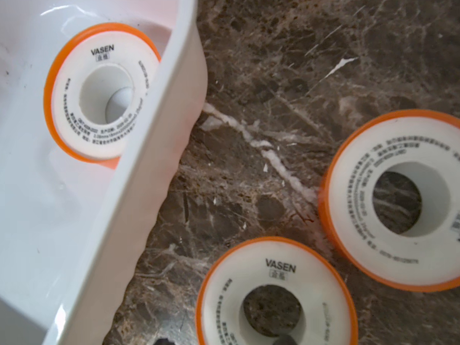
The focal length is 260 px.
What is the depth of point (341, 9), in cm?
14.4
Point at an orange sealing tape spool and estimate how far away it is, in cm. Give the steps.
Pixel: (103, 68)
Endpoints: (70, 155), (120, 23)
Apparent size = √((120 − 70)² + (155 − 23)²) = 141 px
Real size ≈ 7.2 cm
Depth = focal length × real size ÷ apparent size = 260 × 7.2 ÷ 141 = 13.3 cm
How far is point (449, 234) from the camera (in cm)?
10.7
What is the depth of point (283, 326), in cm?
13.9
